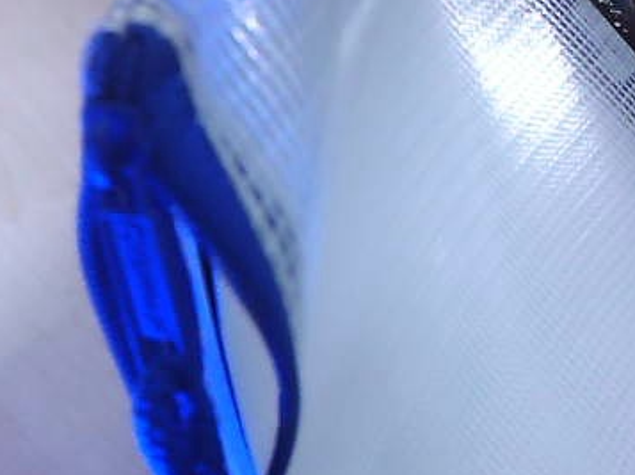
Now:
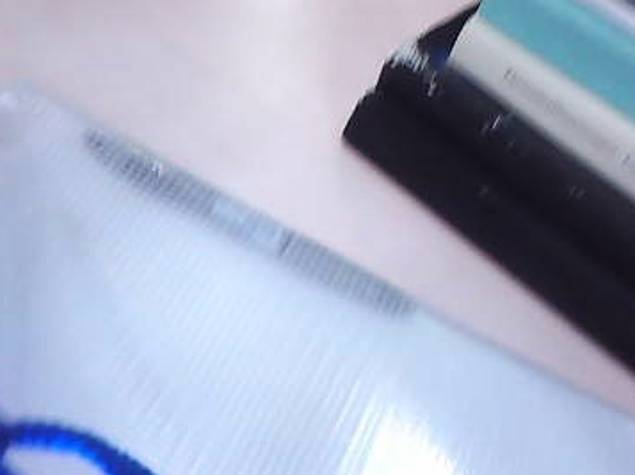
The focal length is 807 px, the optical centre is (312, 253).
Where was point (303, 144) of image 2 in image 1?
hidden
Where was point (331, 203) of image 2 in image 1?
hidden
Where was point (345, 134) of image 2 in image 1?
hidden
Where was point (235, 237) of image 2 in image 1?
hidden
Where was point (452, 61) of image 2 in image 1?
out of view
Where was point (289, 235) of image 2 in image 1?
hidden
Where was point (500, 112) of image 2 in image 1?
out of view
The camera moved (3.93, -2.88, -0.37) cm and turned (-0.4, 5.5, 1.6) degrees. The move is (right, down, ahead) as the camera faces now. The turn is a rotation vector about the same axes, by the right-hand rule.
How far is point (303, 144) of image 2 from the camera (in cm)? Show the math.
Match in image 1: hidden, so can't triangulate
Depth ≈ 37.6 cm
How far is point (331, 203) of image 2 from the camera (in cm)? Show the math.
Match in image 1: hidden, so can't triangulate
Depth ≈ 35.7 cm
